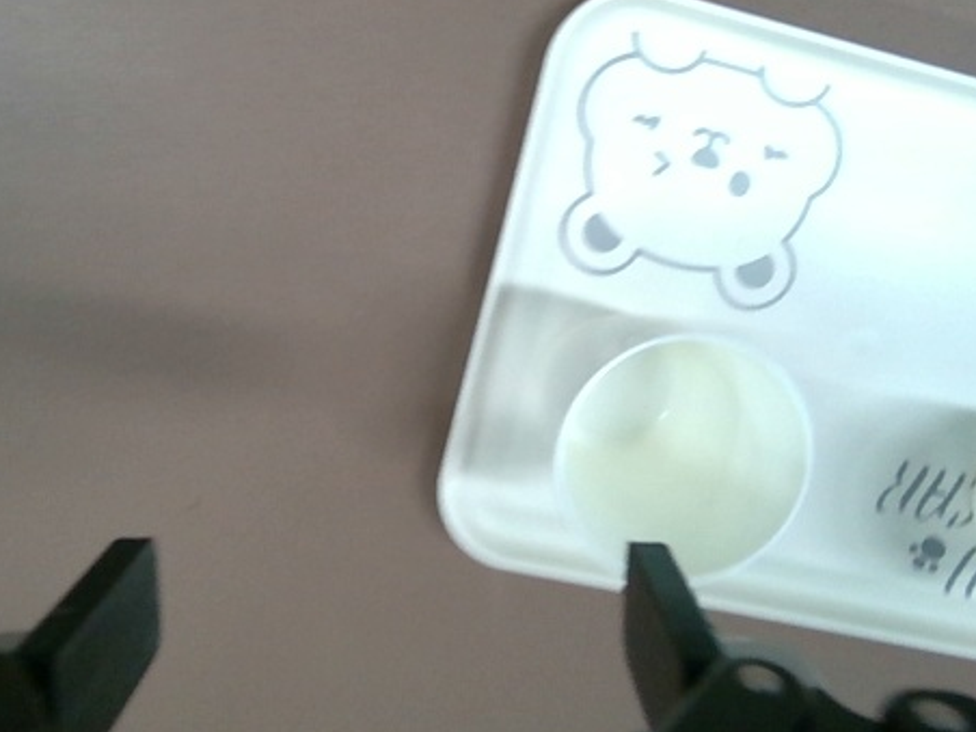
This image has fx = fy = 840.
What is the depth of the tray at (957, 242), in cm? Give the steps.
Real size ~ 22.3 cm
Edges: (773, 619), (882, 55)
Size in pixels = sqrt((882 - 773)**2 + (619 - 55)**2) = 574 px
Depth = focal length * real size / size in pixels = 840 * 22.3 / 574 = 32.6 cm
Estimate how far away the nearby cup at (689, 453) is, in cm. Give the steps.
Real size ~ 8.9 cm
Edges: (568, 414), (804, 491)
Size in pixels = sqrt((804 - 568)**2 + (491 - 414)**2) = 248 px
Depth = focal length * real size / size in pixels = 840 * 8.9 / 248 = 30.1 cm
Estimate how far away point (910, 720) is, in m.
0.098
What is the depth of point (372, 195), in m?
0.309
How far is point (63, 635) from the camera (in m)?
0.120
